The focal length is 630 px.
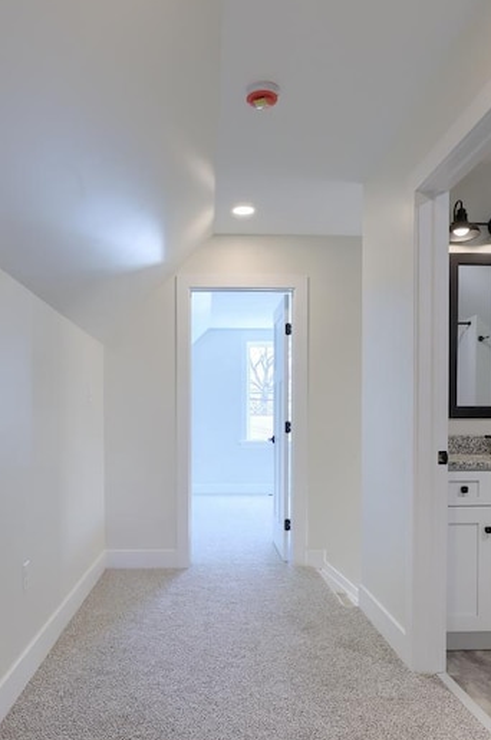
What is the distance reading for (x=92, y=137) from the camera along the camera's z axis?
6.57 feet

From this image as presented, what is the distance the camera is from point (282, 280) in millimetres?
4362

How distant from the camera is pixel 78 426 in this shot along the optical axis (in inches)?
133

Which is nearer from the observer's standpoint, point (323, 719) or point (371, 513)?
point (323, 719)

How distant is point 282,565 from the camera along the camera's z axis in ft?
13.6

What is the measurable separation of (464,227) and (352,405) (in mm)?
1533

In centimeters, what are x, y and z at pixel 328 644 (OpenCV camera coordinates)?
(36, 122, 262)

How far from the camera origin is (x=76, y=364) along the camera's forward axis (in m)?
3.39

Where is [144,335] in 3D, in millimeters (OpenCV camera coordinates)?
(-685, -203, 4255)

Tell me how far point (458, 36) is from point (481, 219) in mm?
1285

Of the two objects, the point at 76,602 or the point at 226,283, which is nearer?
the point at 76,602

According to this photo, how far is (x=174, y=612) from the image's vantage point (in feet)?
10.1

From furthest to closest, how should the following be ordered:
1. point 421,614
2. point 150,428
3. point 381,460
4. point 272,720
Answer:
point 150,428, point 381,460, point 421,614, point 272,720

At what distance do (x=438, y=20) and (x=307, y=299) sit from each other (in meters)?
2.35

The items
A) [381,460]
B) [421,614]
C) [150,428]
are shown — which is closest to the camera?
[421,614]

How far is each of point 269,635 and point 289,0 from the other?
2.40 meters

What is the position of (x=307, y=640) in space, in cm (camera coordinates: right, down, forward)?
(28, 122, 267)

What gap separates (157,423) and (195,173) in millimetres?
1772

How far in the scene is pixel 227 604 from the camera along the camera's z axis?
3222 mm

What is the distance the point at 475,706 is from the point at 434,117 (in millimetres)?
2055

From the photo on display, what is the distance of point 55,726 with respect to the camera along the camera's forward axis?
186 cm

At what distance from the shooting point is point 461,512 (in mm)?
2627

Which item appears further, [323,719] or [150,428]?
[150,428]
